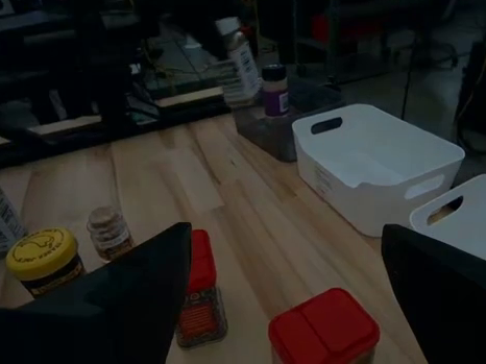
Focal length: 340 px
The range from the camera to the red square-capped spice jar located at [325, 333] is 22 centimeters.
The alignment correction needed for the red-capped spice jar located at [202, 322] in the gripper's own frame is 6 centimeters to the left and 16 centimeters down.
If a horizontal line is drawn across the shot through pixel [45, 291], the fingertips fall above it.
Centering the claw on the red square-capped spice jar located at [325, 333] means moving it 3 centimeters to the right and 11 centimeters down.
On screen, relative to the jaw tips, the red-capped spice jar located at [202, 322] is lower.
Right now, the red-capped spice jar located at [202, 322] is 21 centimeters from the gripper tips.
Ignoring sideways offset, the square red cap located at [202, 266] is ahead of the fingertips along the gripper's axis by 13 centimeters.
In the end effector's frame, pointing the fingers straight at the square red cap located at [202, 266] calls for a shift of 6 centimeters to the left and 11 centimeters down.
